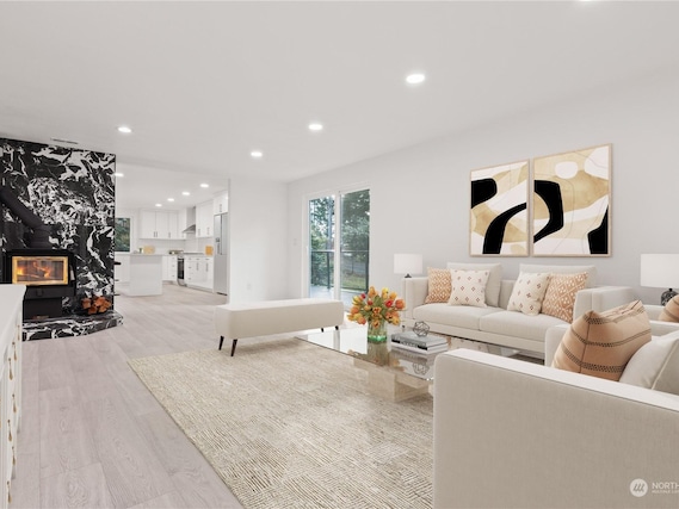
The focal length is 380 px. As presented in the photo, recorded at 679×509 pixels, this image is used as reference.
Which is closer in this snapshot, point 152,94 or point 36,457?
point 36,457

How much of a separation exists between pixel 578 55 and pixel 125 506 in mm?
3817

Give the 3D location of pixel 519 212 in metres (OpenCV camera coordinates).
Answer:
(1.89, -0.44, 4.01)

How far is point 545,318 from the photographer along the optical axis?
10.4 ft

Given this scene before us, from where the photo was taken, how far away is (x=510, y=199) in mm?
4073

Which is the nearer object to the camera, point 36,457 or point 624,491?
point 624,491

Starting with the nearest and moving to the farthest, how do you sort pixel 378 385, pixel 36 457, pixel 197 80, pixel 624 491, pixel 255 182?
pixel 624 491, pixel 36 457, pixel 378 385, pixel 197 80, pixel 255 182

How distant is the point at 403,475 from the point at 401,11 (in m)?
2.53

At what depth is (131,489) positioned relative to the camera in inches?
63.9

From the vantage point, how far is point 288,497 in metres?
1.55

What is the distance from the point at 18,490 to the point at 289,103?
3.37 meters

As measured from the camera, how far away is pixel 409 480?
166 centimetres

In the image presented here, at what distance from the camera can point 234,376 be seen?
301 centimetres

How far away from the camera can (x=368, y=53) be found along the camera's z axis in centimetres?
277

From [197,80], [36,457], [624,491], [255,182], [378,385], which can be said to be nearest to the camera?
[624,491]

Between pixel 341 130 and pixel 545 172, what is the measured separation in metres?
2.25

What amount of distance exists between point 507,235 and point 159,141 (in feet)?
14.3

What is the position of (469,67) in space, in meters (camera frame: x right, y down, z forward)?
(1.01, -1.46, 2.97)

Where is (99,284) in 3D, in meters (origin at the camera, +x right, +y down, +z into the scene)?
(-3.36, 0.42, 5.30)

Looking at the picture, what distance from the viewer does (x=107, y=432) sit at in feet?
6.88

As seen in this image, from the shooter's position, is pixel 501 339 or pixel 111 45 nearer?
pixel 111 45

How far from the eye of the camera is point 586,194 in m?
3.52

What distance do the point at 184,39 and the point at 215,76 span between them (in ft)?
1.76
